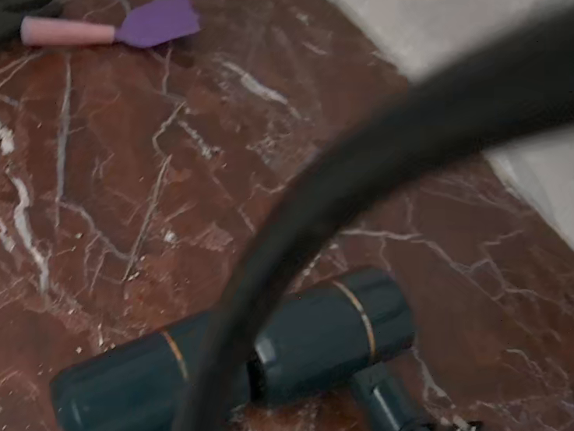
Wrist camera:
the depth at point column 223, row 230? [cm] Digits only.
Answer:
46.7
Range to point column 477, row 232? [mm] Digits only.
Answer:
557
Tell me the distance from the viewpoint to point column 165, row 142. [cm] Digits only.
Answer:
51.0
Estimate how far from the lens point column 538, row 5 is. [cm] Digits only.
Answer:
59.2
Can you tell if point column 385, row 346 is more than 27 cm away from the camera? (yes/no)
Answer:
Yes.
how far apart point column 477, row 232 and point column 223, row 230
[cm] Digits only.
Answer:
24.6
